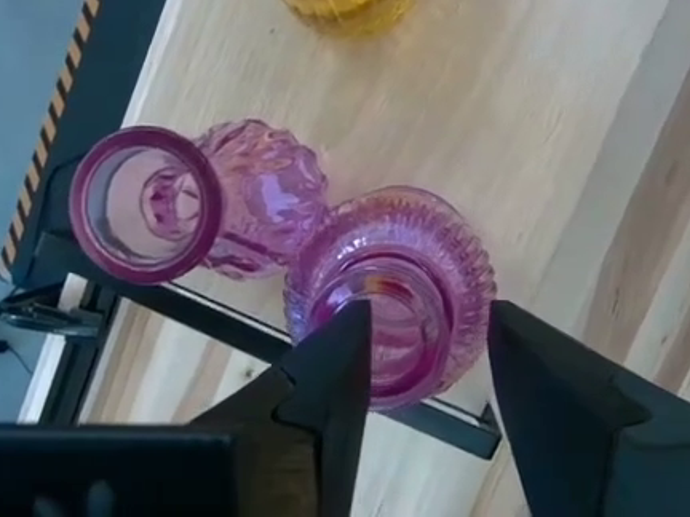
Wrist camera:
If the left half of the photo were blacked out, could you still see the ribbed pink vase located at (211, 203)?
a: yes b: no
b
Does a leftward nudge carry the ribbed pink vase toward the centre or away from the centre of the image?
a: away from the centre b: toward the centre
a
